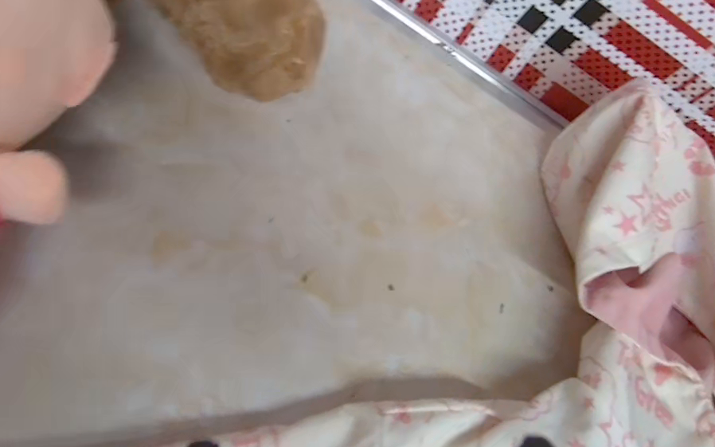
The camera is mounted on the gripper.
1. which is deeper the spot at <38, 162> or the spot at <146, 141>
The spot at <146, 141>.
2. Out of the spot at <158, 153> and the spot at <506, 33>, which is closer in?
The spot at <158, 153>.
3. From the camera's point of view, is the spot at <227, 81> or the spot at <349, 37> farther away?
The spot at <349, 37>.
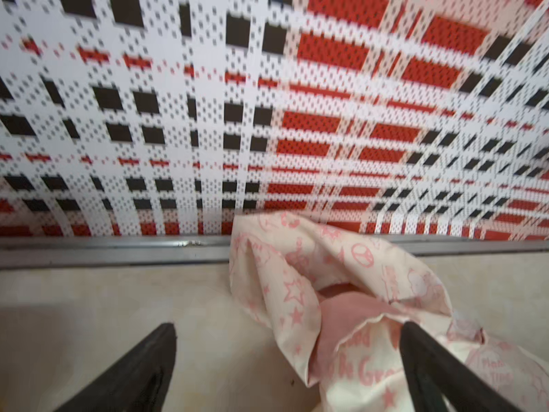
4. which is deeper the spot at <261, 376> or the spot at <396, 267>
The spot at <396, 267>.
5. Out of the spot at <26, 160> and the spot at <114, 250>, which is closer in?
The spot at <26, 160>.
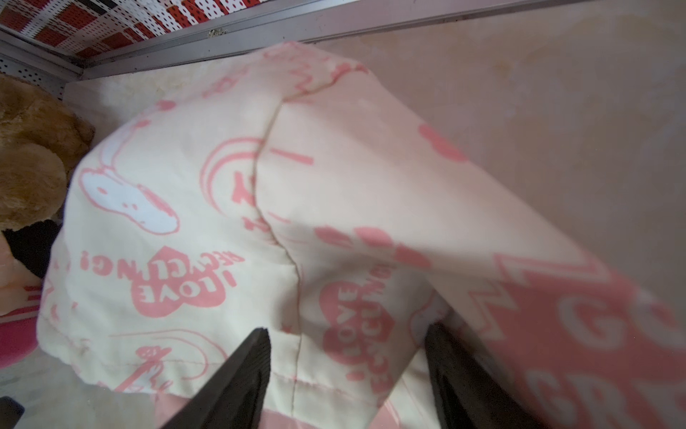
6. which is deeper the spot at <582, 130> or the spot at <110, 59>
The spot at <110, 59>.
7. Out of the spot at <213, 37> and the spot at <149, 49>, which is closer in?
The spot at <213, 37>.
